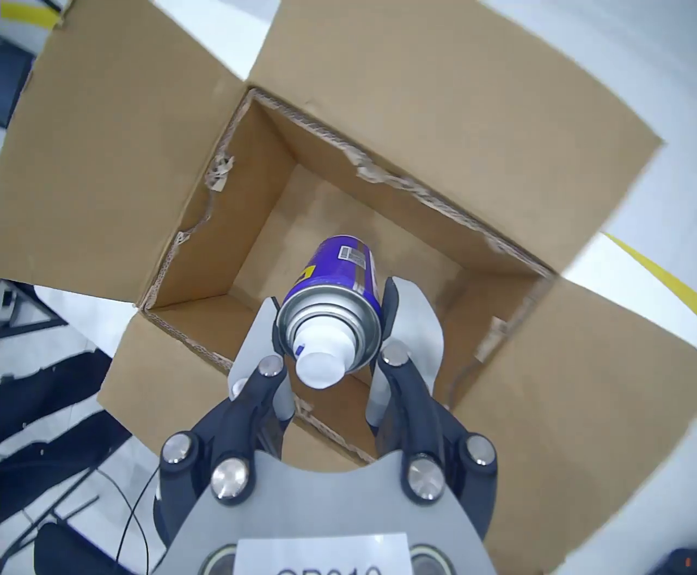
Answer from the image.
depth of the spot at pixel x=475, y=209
21.1 centimetres.
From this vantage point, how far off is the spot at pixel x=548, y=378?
19.1 centimetres.
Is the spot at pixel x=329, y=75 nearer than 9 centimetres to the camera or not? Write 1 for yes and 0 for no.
0
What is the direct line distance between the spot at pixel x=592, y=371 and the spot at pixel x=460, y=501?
18.6 centimetres.
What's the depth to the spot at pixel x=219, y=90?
21.7 centimetres.
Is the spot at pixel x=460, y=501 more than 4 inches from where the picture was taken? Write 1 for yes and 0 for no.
0
